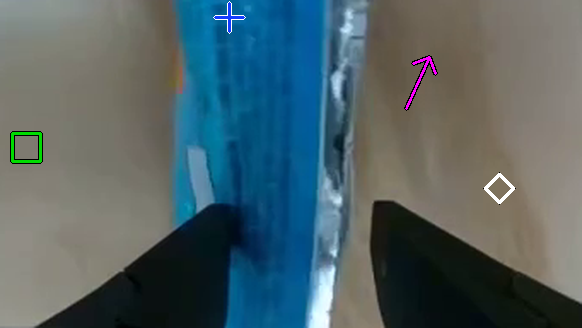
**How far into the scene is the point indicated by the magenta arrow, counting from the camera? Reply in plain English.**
It's about 12.8 centimetres away.

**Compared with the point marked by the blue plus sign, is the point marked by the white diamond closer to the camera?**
no

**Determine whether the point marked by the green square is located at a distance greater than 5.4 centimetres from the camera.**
yes

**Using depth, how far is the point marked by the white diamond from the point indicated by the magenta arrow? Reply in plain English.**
Just about 4.2 centimetres.

